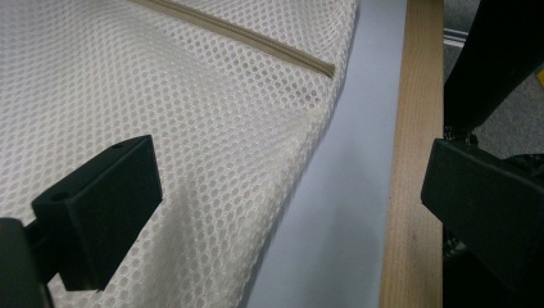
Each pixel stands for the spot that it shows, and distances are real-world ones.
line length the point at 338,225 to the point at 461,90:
343 mm.
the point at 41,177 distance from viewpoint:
109 mm.
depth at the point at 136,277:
96 mm.
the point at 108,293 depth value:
93 mm.
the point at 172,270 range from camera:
98 mm.
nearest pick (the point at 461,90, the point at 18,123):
The point at 18,123.
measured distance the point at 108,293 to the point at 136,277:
10 mm.
